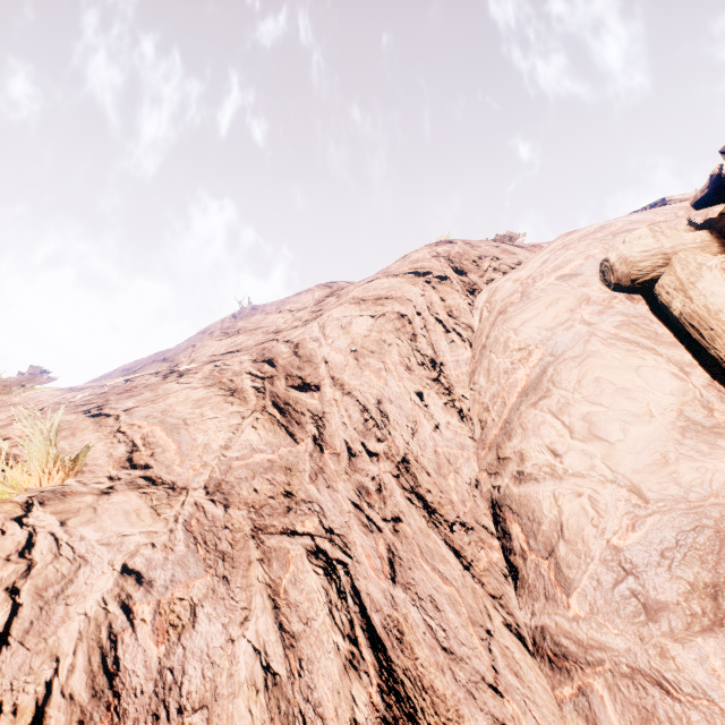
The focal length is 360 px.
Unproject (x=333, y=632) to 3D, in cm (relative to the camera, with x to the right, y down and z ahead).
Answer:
(-11, 103, 138)

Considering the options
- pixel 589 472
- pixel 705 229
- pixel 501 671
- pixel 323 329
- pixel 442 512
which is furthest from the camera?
pixel 323 329

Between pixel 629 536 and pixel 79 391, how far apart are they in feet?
16.1

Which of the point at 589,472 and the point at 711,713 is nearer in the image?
the point at 711,713

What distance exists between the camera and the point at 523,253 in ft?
17.1

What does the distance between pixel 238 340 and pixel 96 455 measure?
15.5ft

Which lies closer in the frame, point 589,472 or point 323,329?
point 589,472

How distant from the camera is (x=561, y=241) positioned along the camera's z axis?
383 cm

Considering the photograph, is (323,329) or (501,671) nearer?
(501,671)

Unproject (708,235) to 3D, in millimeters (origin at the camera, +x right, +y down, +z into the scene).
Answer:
(2504, -922, 2623)

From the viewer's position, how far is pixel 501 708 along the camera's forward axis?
1.43 m

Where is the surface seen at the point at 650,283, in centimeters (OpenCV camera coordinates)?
(215, -59, 270)

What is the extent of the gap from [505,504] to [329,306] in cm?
408

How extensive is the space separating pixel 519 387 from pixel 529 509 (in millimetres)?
816

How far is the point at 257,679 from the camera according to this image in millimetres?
1099

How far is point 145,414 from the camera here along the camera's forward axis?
2479 mm

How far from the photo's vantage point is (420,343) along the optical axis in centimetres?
374

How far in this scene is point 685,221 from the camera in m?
3.00

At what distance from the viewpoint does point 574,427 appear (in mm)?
2049

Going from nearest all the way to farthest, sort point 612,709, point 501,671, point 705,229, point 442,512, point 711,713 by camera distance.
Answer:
point 711,713 → point 612,709 → point 501,671 → point 442,512 → point 705,229

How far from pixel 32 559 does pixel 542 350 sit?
9.23 ft

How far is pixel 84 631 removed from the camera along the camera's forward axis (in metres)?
0.98

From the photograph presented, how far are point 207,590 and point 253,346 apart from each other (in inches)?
159
